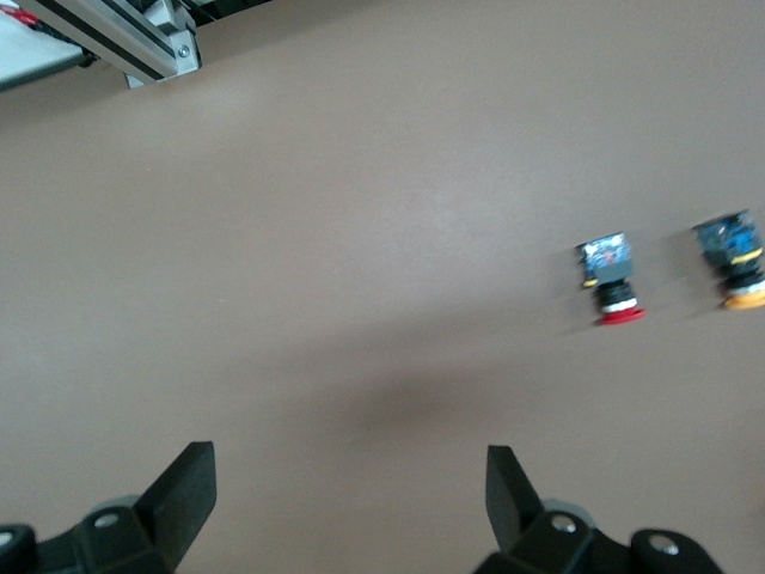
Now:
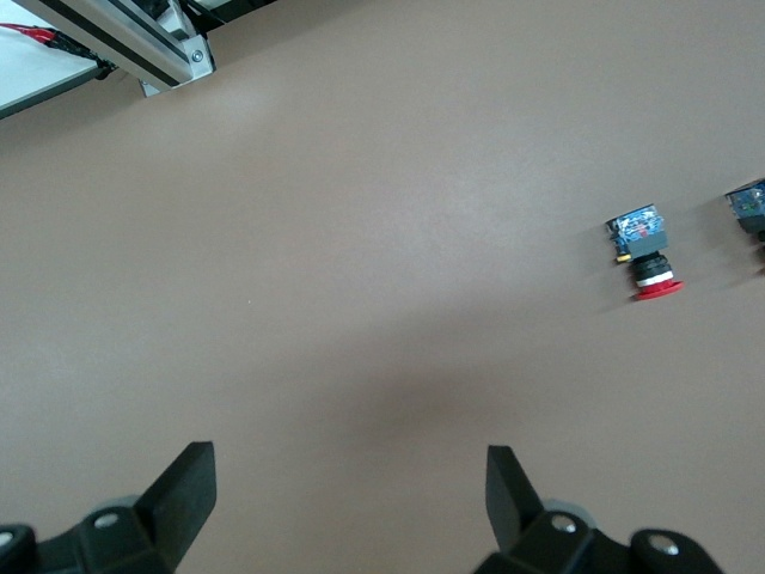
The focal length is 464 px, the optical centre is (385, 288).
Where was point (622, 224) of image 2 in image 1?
[590, 249]
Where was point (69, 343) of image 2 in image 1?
[38, 330]
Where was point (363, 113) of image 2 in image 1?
[346, 121]
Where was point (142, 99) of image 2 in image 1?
[126, 91]
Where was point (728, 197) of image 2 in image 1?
[695, 231]
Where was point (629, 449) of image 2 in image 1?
[584, 468]
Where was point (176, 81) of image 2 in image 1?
[160, 75]
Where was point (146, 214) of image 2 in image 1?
[123, 206]
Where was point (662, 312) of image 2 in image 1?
[625, 338]
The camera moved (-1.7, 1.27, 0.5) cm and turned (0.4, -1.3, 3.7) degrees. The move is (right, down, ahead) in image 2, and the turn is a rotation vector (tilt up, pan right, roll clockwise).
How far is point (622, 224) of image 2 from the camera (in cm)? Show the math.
Same point in image 1: (590, 249)
Lens distortion: small
Corrected for the turn = (590, 249) rotated by (-0.4, 1.3, -3.7) degrees = (600, 238)
Parallax in x = 600 - 622 = -22 px
Pixels from centre = 600 - 385 = 215 px
Depth = (focal length * move right - pixels from centre * move ahead) / parallax = (464 * (-1.7) - 215 * 0.5) / (-22) = (-788.8 - 107.5) / (-22) = -896.3 / (-22) = 40.7 cm
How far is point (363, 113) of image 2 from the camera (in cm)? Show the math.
Same point in image 1: (346, 121)
Lens distortion: small
Corrected for the turn = (346, 121) rotated by (-0.4, 1.3, -3.7) degrees = (346, 127)
Parallax in x = 346 - 363 = -17 px
Pixels from centre = 346 - 385 = -39 px
Depth = (focal length * move right - pixels from centre * move ahead) / parallax = (464 * (-1.7) - (-39) * 0.5) / (-17) = (-788.8 - (-19.5)) / (-17) = -769.3 / (-17) = 45.3 cm
